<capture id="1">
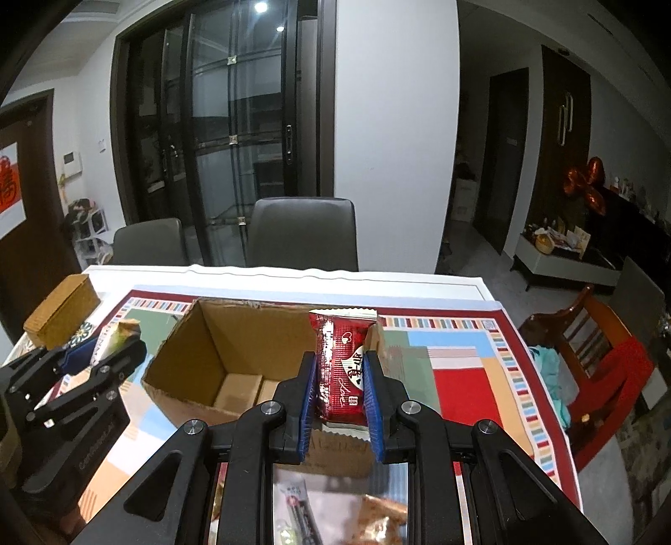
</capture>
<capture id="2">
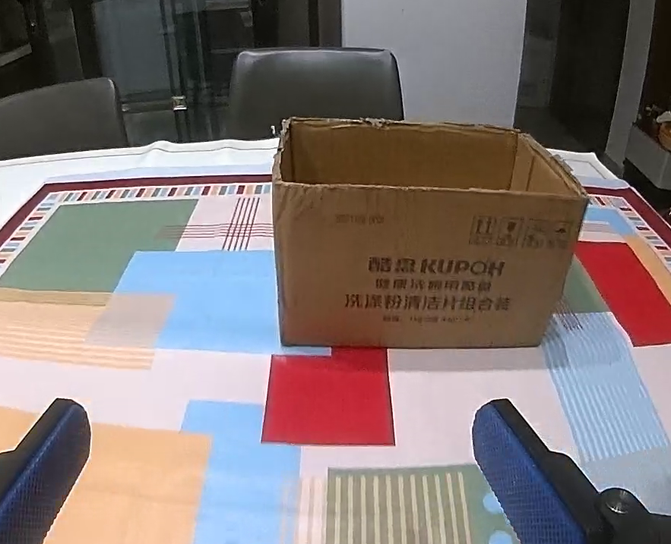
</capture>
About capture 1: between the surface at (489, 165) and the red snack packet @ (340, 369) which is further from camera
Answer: The surface at (489, 165)
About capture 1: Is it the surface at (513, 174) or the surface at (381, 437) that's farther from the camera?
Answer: The surface at (513, 174)
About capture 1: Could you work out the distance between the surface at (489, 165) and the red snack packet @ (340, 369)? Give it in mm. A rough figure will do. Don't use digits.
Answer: Three thousand four hundred fifty-seven millimetres
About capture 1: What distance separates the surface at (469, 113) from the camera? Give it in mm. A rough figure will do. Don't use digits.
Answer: Two thousand five hundred sixty-three millimetres
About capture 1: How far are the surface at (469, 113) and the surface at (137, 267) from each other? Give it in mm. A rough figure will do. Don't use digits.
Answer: Three thousand eight hundred thirty-two millimetres
